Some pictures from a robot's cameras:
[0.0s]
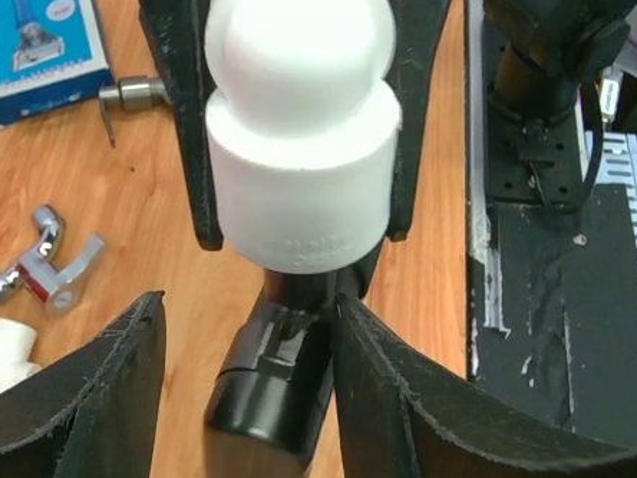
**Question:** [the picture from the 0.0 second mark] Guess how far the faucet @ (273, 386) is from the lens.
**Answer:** approx. 125 mm

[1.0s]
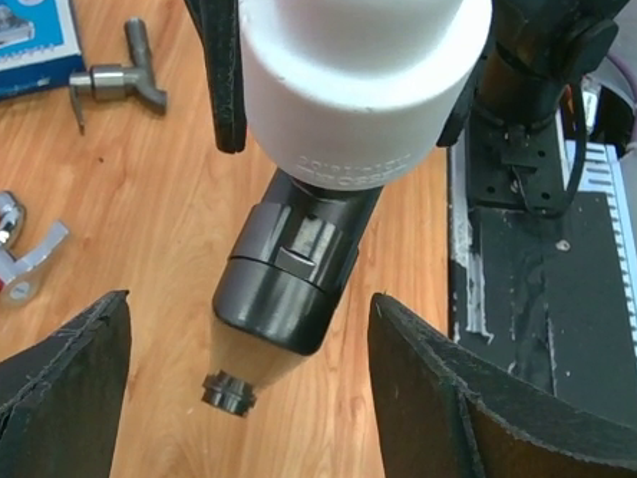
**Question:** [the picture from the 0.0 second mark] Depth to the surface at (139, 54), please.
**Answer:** approx. 563 mm

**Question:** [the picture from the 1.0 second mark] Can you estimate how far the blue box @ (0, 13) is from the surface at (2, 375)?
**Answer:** approx. 528 mm

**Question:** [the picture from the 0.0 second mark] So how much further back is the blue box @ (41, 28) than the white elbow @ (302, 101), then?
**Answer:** approx. 449 mm

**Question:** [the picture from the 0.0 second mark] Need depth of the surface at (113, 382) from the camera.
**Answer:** approx. 89 mm

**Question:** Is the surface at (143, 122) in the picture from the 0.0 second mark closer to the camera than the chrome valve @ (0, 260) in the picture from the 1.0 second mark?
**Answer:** no

